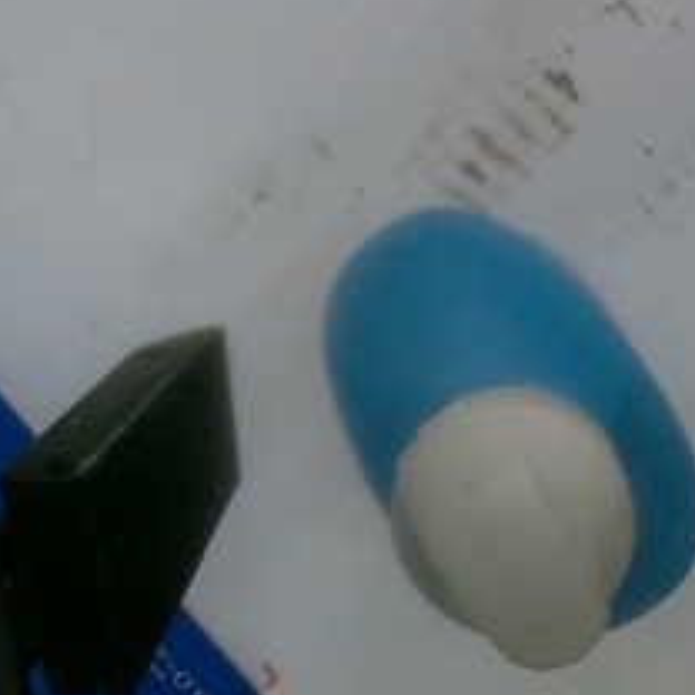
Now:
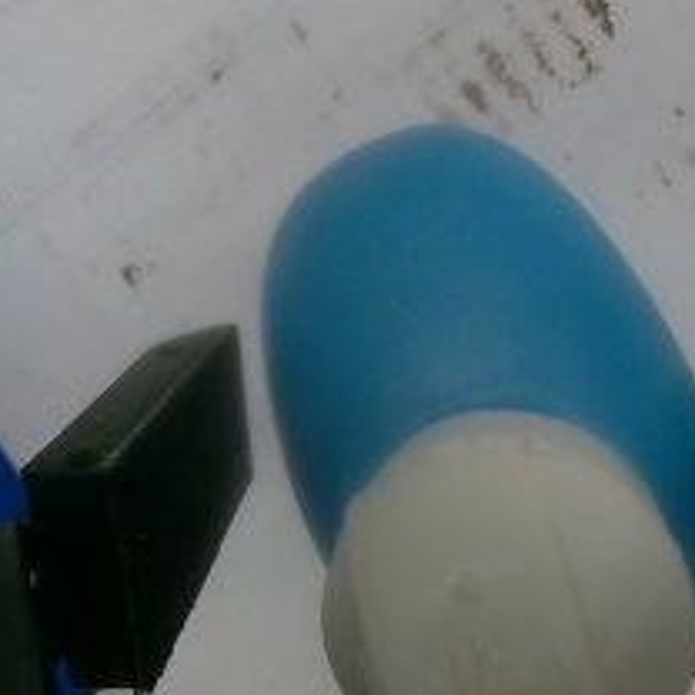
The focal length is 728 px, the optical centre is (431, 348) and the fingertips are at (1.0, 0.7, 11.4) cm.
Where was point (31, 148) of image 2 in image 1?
[119, 281]
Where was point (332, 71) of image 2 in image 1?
[352, 174]
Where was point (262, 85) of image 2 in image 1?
[297, 196]
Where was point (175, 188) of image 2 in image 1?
[239, 291]
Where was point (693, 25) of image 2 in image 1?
[644, 78]
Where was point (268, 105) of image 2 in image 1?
[305, 211]
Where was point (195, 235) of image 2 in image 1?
[261, 325]
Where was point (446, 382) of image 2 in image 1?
[456, 375]
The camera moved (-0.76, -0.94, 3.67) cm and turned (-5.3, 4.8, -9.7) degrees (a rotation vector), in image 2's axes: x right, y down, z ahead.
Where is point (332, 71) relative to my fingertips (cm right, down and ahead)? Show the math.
Match in image 1: (352, 174)
Lens distortion: small, but the point shifts too little to triangulate reliably
Depth by eye: about 23.6 cm
Right of the camera = (x - centre x) * depth / focal length = (332 - 431) * 23.6 / 728 = -3.2 cm
Down from the camera = (y - centre y) * depth / focal length = (71 - 348) * 23.6 / 728 = -9.0 cm
Offset = (right, down, depth) - fingertips = (-3.2, -9.0, 23.6) - (1.0, 0.7, 11.4) = (-4.2, -9.7, 12.2) cm
Is that point where the fingertips would close? no
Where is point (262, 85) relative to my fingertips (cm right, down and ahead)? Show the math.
Match in image 1: (297, 196)
Lens distortion: small
With the camera's turn undone = (297, 196) rotated by (5.3, -4.8, 9.7) degrees = (264, 94)
Disparity in y = 94 - 85 = 9 px, too small to triangulate
Depth by eye: about 23.9 cm
Right of the camera = (x - centre x) * depth / focal length = (262 - 431) * 23.9 / 728 = -5.5 cm
Down from the camera = (y - centre y) * depth / focal length = (85 - 348) * 23.9 / 728 = -8.6 cm
Offset = (right, down, depth) - fingertips = (-5.5, -8.6, 23.9) - (1.0, 0.7, 11.4) = (-6.5, -9.3, 12.5) cm
Is that point where the fingertips would close? no
